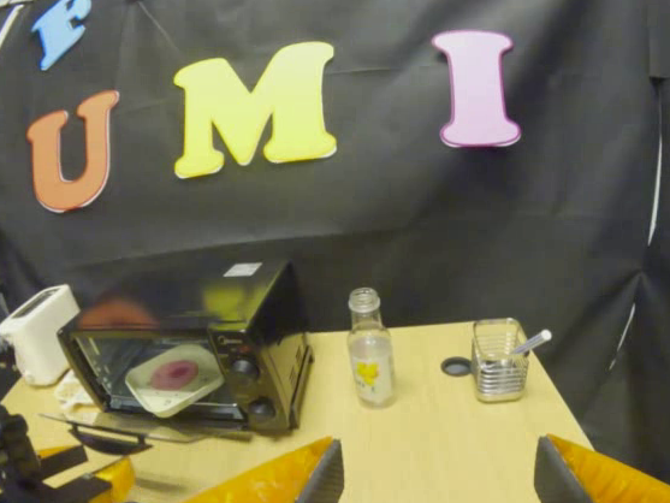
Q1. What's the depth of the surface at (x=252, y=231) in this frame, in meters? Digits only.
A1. 0.842

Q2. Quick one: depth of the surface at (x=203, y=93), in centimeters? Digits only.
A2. 76.2

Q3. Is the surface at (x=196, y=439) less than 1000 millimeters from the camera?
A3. Yes

